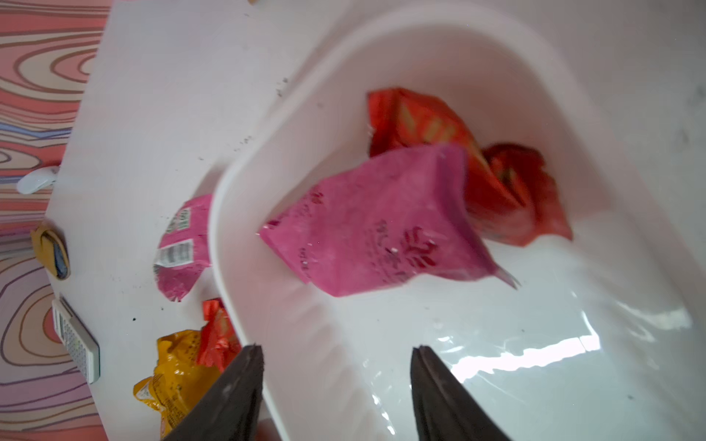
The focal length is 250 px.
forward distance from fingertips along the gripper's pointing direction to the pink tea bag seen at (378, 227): 3 cm.
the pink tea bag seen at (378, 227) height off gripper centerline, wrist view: Up 4 cm.
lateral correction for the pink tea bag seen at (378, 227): Right.
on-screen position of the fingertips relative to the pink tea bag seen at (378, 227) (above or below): Below.
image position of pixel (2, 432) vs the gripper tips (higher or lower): Lower.
